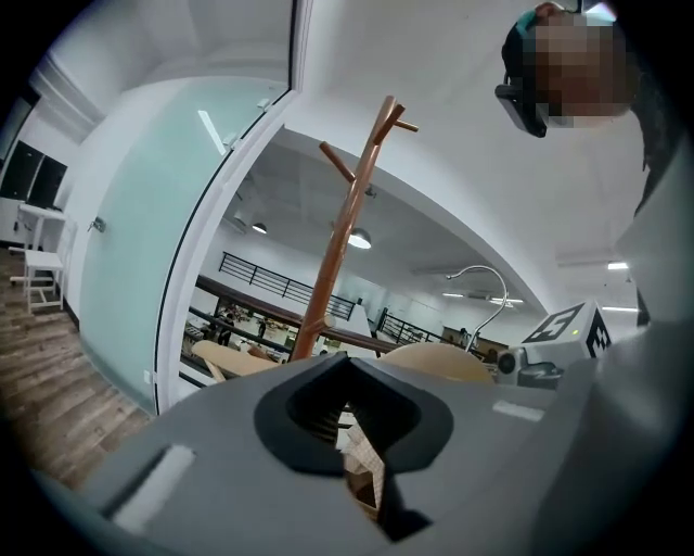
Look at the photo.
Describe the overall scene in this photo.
A fisheye view looks past a dark gripper into a bright, white-walled indoor space that seems to be an office or workshop. A brown post with pegs stands in the middle, with railings and ceiling lights behind it. There is a frosted door on the left, and a person whose face is pixelated at the upper right.

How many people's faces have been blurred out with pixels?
Just one.

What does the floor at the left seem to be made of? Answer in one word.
Wood

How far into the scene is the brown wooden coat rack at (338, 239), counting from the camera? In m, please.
0.278

